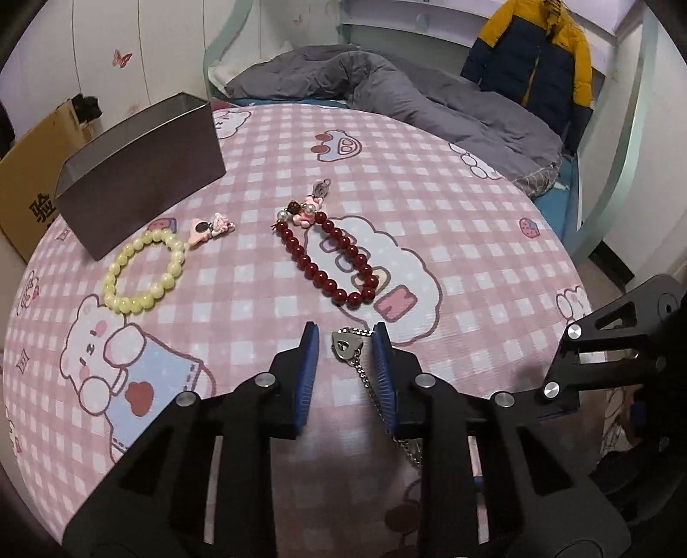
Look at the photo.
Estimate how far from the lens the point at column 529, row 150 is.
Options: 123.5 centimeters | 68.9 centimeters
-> 68.9 centimeters
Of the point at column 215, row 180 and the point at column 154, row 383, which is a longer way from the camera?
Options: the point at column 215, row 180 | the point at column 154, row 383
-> the point at column 215, row 180
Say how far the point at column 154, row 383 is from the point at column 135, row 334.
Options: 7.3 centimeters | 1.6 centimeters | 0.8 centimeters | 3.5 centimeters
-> 3.5 centimeters
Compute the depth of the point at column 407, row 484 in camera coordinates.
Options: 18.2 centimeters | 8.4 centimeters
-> 8.4 centimeters
